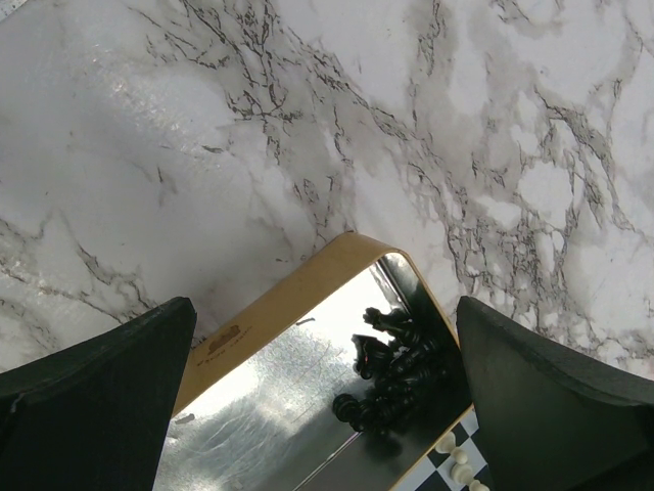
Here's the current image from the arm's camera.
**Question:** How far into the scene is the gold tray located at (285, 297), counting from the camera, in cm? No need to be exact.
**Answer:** 22

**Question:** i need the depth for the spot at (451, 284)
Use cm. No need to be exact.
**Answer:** 29

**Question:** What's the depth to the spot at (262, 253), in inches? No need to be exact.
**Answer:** 9

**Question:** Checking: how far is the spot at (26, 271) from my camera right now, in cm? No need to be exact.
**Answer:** 20

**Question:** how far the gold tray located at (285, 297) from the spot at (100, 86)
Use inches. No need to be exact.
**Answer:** 5

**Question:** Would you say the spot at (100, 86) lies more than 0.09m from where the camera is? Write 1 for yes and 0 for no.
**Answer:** 1

